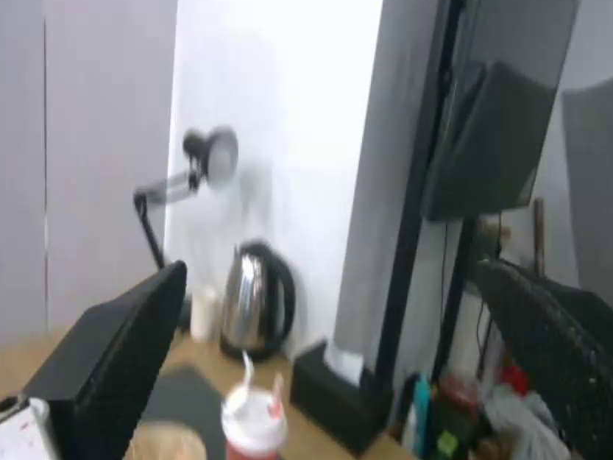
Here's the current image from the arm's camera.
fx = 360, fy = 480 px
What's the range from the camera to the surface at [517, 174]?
About 113.8 centimetres.
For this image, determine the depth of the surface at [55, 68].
About 114.3 centimetres.
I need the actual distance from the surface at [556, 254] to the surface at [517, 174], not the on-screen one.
About 165.0 centimetres.
